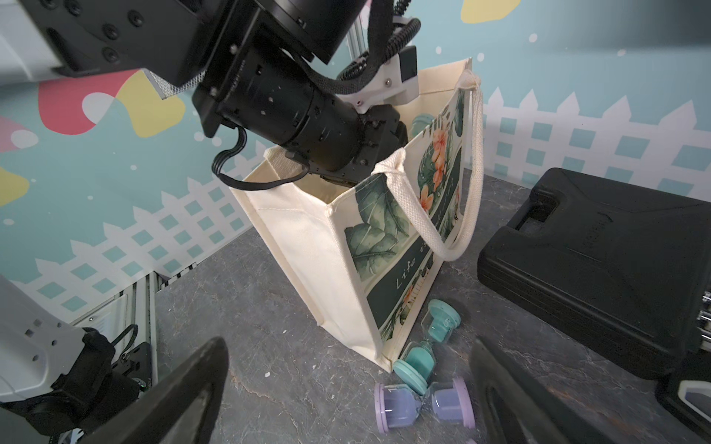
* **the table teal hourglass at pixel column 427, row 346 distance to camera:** 32.8 cm.
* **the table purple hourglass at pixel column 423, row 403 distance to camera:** 29.2 cm.
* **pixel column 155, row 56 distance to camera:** 12.7 cm.
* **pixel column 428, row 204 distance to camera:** 27.2 cm.
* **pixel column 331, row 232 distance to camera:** 18.5 cm.
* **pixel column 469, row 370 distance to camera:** 30.7 cm.
